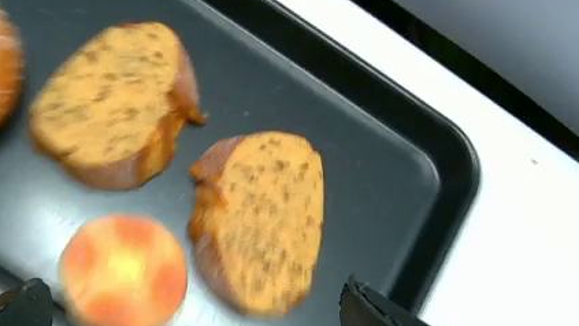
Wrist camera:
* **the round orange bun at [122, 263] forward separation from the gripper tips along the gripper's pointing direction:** 7 cm.
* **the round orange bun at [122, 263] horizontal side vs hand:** Left.
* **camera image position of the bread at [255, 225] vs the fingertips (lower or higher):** Higher.
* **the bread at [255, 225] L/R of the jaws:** Right.
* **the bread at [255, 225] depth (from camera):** 29 cm.
